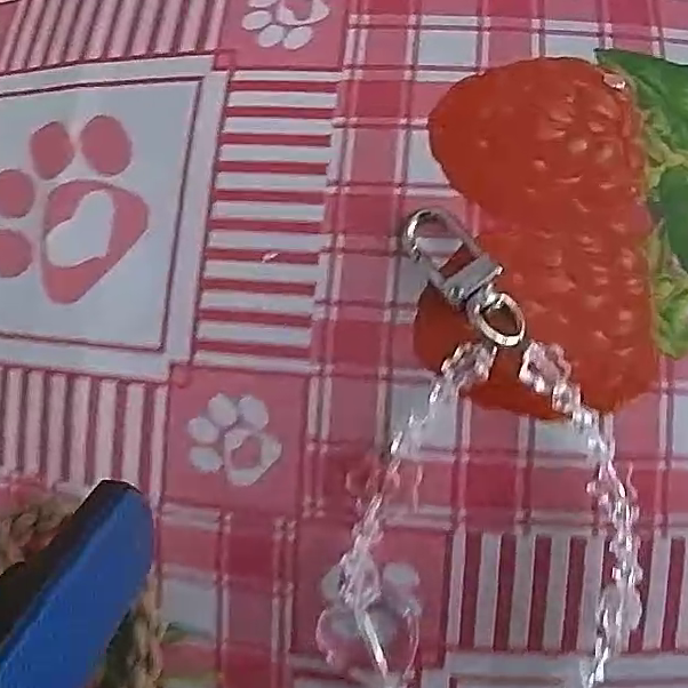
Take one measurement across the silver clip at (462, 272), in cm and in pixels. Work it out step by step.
Actual size ≈ 3.3 cm
Edges: (409, 216), (525, 338)
Size in the image = √((525 − 409)² + (338 − 216)²) = 168 px
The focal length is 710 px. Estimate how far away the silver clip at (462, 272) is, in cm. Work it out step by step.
Depth = focal length × actual size / size in the image = 710 × 3.3 / 168 = 13.9 cm
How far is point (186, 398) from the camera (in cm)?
13.5
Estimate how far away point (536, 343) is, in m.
0.13
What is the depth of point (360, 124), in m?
0.14
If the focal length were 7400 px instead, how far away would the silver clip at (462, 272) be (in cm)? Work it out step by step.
Depth = focal length × actual size / size in the image = 7400 × 3.3 / 168 = 145.4 cm
